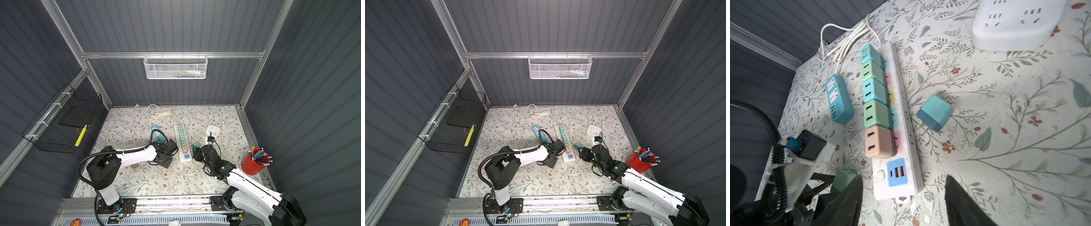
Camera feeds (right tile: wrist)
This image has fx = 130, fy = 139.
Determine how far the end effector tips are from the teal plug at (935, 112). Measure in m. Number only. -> 0.123
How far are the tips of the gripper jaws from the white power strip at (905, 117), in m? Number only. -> 0.135
